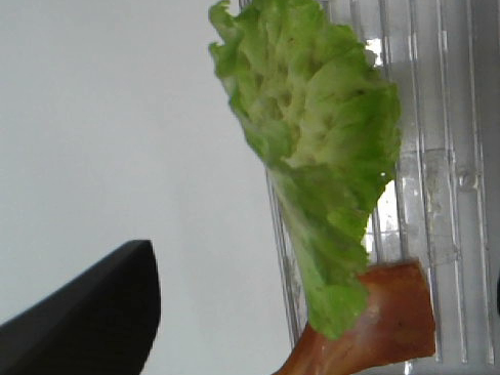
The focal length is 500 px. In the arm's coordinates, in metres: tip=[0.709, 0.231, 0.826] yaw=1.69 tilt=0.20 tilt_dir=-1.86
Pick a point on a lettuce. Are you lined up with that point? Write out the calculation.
Lettuce: at (318, 112)
Spot straight below the gripper: (332, 249)
Error right in the picture: about -0.015 m
Error up in the picture: about 0.022 m
Picture right, in the arm's axes = (cos(yaw), sin(yaw)) = (cos(1.69), sin(1.69)) = (-0.119, 0.993)
Picture up, in the arm's axes = (-sin(yaw), cos(yaw)) = (-0.993, -0.119)
Move = error right * picture right + error up * picture up = -0.015 * (-0.119, 0.993) + 0.022 * (-0.993, -0.119) = (-0.020, -0.018) m
Goal = tip + move = (0.709, 0.231) + (-0.020, -0.018) = (0.689, 0.213) m
Distance to move = sqrt((-0.020)^2 + (-0.018)^2) = 0.027 m
Lined up (within 0.02 m)? 0.027 >= 0.02, so no
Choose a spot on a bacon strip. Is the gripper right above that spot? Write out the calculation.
Bacon strip: at (394, 330)
Spot straight below the gripper: (332, 249)
Error right in the picture: about 0.018 m
Error up in the picture: about -0.075 m
Picture right, in the arm's axes = (cos(yaw), sin(yaw)) = (cos(1.69), sin(1.69)) = (-0.119, 0.993)
Picture up, in the arm's axes = (-sin(yaw), cos(yaw)) = (-0.993, -0.119)
Move = error right * picture right + error up * picture up = 0.018 * (-0.119, 0.993) + (-0.075) * (-0.993, -0.119) = (0.072, 0.027) m
Goal = tip + move = (0.709, 0.231) + (0.072, 0.027) = (0.781, 0.258) m
Distance to move = sqrt(0.072^2 + 0.027^2) = 0.077 m
Lined up (within 0.02 m)? 0.077 >= 0.02, so no
